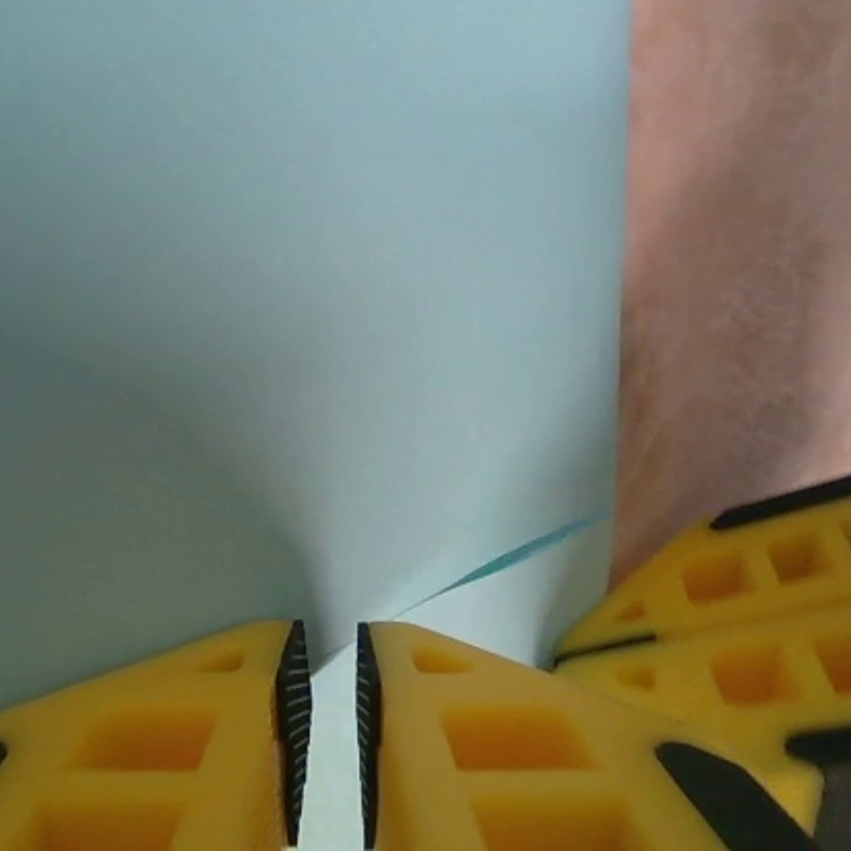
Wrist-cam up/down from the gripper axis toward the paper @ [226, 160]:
Up
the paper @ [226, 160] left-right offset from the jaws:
Left: 0.010 m
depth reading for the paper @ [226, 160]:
0.077 m
